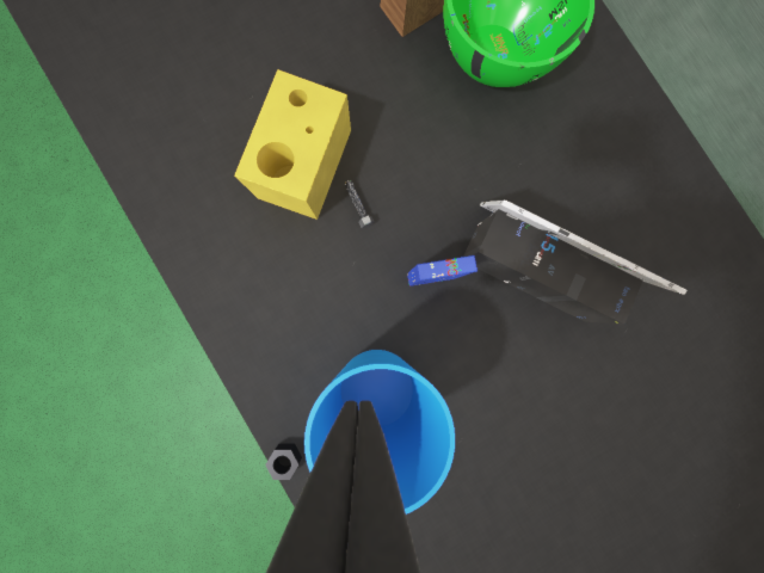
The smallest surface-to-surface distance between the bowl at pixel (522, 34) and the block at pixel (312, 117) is 10.8 cm.
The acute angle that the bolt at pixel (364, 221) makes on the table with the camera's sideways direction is 65 degrees.
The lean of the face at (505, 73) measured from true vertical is 8 degrees.
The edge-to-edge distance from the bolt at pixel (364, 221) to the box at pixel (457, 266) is 6.0 cm.
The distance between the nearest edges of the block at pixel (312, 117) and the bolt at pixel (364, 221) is 1.5 cm.
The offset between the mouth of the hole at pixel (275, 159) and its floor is 4.2 cm.
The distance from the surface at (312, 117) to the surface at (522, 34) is 24.7 cm.
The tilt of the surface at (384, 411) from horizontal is 0 degrees.
